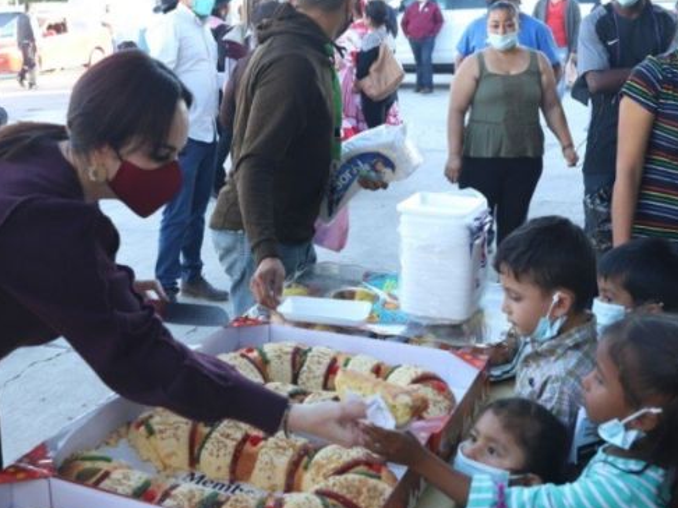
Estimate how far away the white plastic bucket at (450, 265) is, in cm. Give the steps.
Endpoints: (444, 191), (444, 324)
Real size ≈ 35.7 cm
Apparent size = 324 - 191 = 133 px
Focal length ≈ 900 px
Distance = focal length * real size / apparent size = 900 * 35.7 / 133 = 241.6 cm
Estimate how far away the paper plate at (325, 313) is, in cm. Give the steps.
Endpoints: (278, 307), (371, 314)
Real size ≈ 25.5 cm
Apparent size = sqrt((371 - 278)^2 + (314 - 307)^2) = 93 px
Distance = focal length * real size / apparent size = 900 * 25.5 / 93 = 246.8 cm
